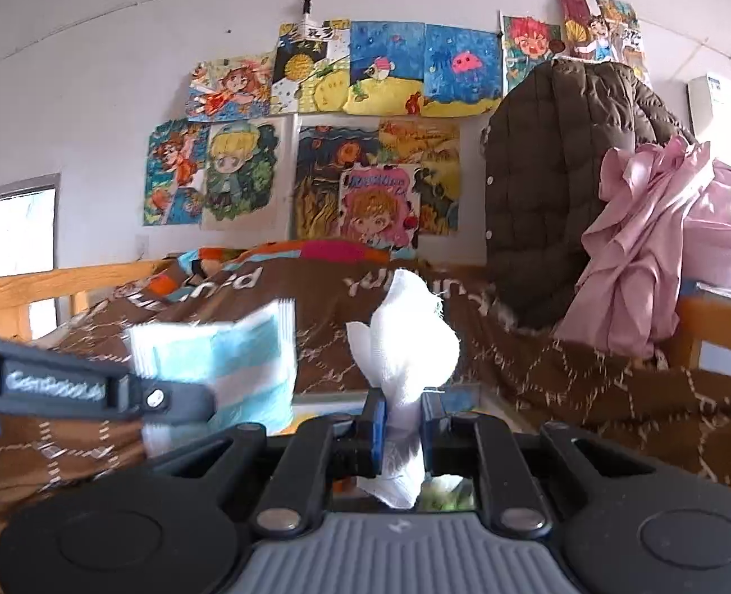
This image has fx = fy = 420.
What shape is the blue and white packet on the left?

It is roughly rectangular and fairly flat.

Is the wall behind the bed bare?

No, several colourful pictures are stuck on it.

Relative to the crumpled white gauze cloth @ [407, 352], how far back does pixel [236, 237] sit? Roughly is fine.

47 inches

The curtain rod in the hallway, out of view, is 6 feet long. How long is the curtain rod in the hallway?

The curtain rod in the hallway is 6 feet long.

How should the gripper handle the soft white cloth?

Pinch it gently but firmly, and keep its loose ends from snagging on anything.

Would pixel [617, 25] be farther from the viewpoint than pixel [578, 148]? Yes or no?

yes

